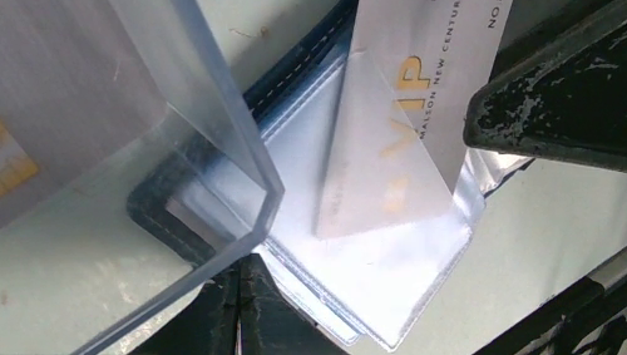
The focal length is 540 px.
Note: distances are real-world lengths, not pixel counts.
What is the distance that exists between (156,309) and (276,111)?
62 millimetres

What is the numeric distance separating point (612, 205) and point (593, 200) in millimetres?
20

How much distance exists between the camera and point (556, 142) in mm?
132

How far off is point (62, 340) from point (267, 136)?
0.075m

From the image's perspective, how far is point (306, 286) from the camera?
0.154 meters

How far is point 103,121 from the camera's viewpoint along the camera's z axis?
8.1cm

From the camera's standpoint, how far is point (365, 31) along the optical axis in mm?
132

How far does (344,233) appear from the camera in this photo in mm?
151

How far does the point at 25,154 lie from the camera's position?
0.076m

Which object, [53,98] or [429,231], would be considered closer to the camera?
[53,98]

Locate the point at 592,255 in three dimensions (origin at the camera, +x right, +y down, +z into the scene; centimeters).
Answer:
(14.0, 4.0, 29.2)

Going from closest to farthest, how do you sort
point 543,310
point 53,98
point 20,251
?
point 53,98 < point 20,251 < point 543,310

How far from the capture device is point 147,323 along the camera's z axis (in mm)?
144

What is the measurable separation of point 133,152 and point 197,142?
1.6 cm

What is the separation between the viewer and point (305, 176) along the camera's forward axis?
0.138 metres

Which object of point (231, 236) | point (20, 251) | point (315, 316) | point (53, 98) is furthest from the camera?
point (315, 316)

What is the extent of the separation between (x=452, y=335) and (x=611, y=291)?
121 millimetres

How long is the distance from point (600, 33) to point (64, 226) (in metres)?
0.126

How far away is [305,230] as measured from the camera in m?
0.145

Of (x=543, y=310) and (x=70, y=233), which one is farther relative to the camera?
(x=543, y=310)

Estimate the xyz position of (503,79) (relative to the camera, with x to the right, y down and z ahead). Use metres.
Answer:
(0.044, -0.023, 0.133)

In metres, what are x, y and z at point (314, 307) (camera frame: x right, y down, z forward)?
(0.000, 0.039, 0.159)

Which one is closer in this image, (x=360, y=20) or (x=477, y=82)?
(x=360, y=20)
